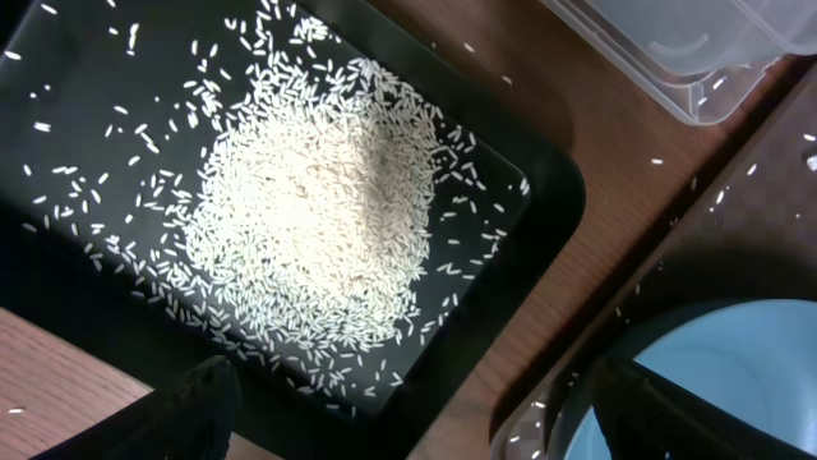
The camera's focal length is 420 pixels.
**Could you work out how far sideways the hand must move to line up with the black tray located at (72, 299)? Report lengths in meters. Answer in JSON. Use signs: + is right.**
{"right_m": -0.160}

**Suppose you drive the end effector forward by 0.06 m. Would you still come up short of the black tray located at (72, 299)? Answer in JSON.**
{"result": true}

